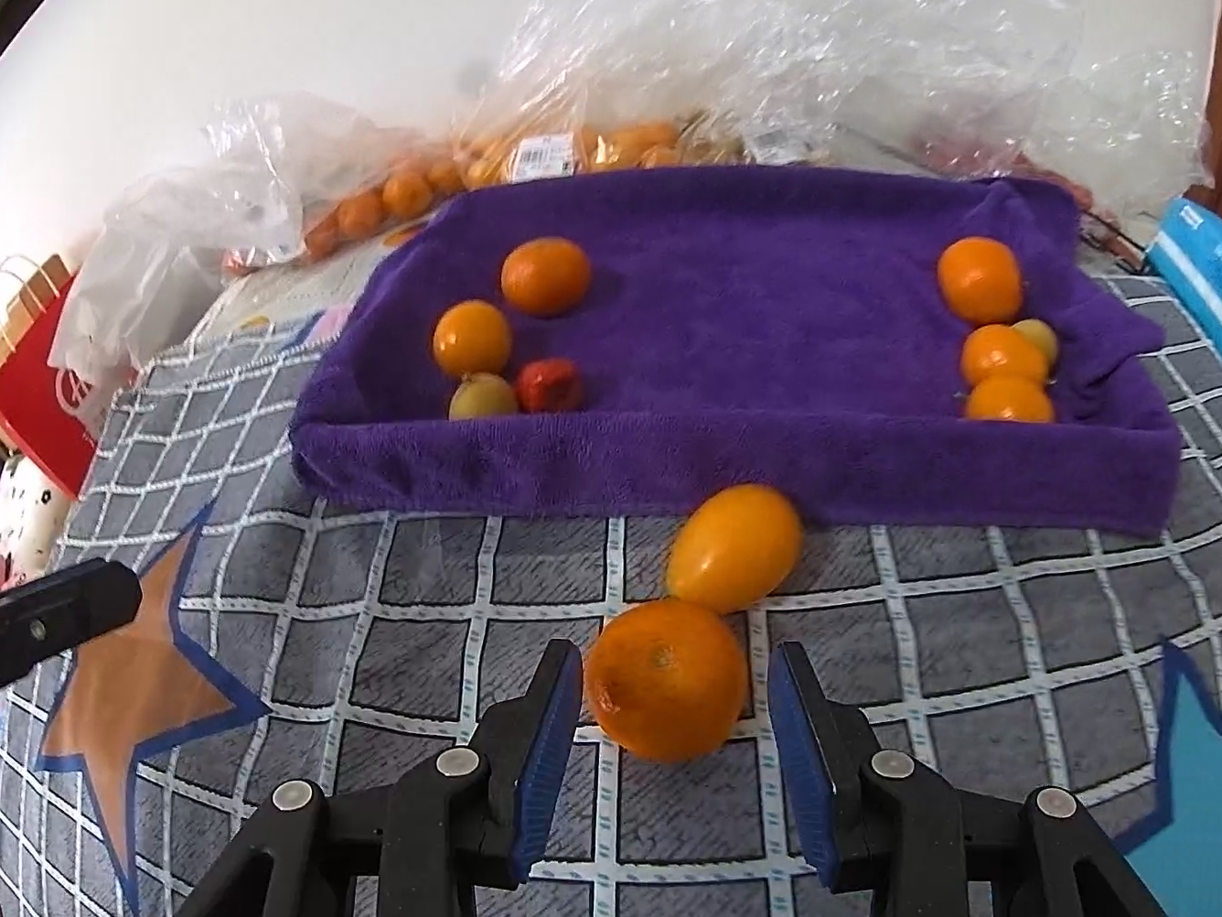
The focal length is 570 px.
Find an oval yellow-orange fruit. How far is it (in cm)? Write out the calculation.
Pixel: (735, 545)
Endpoints: (680, 530), (795, 566)
Apparent span = sqrt((795 - 680)^2 + (566 - 530)^2) = 121 px
Actual span ≈ 3.3 cm
Depth = focal length * actual span / apparent span = 570 * 3.3 / 121 = 15.5 cm
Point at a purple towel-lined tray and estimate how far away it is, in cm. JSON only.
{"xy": [738, 458], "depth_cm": 16.0}
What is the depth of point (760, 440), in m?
0.156
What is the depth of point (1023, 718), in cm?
13.1
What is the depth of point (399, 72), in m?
0.326
